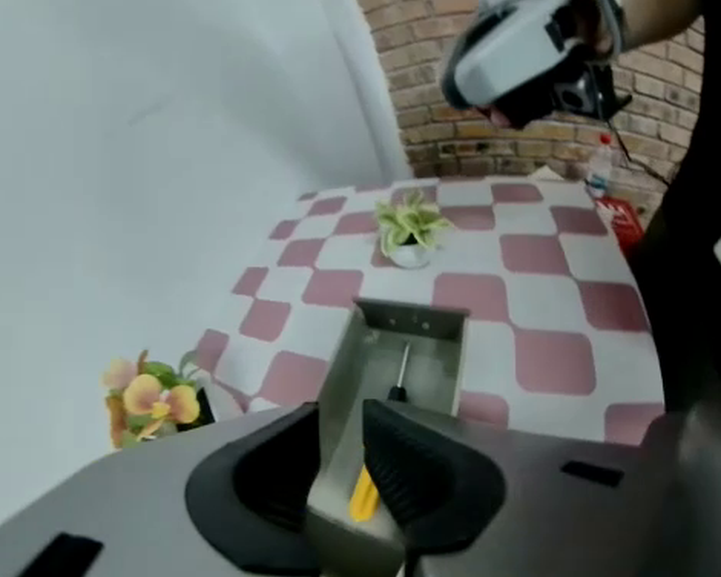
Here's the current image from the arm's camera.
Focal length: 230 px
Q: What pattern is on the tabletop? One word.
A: Checkered
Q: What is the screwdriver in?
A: The screwdriver is in a grey rectangular box.
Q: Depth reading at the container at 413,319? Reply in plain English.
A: The container at 413,319 sits about 0.216 metres away.
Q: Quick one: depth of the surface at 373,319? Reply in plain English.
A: That's 0.240 metres.
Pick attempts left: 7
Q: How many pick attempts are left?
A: There are 7 pick attempts left.
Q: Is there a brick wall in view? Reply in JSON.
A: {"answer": "yes"}
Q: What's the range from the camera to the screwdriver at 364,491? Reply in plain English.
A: The screwdriver at 364,491 sits about 0.143 metres away.
